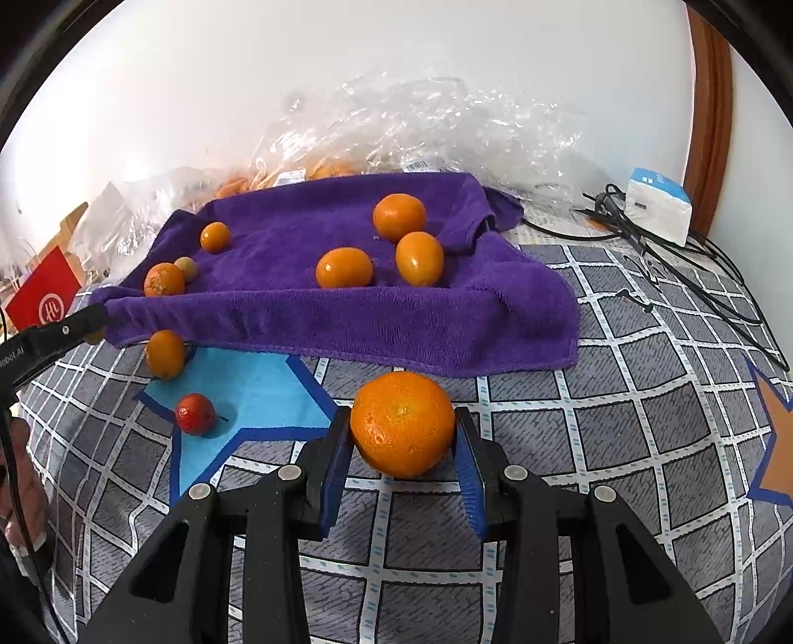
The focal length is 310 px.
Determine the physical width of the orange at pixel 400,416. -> About 3.6 cm across.
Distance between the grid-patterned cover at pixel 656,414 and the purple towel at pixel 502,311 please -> roughly 10.2 cm
